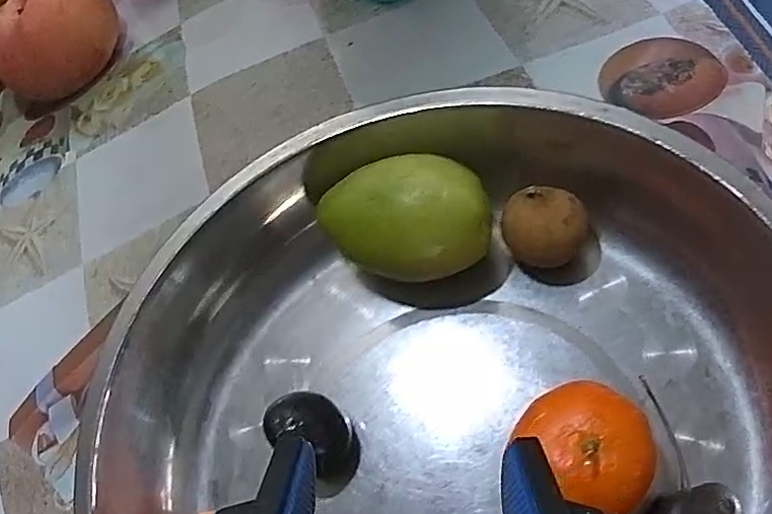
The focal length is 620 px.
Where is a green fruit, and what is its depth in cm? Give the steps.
Pixel: (407, 218)
Edges: (338, 248), (482, 190)
Size in the image = sqrt((482 - 338)^2 + (248 - 190)^2) = 155 px
Actual size ≈ 4.8 cm
Distance from the camera = focal length * actual size / size in the image = 620 * 4.8 / 155 = 19.2 cm
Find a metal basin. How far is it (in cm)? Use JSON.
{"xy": [700, 291], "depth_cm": 17.8}
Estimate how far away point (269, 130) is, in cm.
24.6
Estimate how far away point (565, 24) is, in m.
0.235
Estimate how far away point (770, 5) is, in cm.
21.8
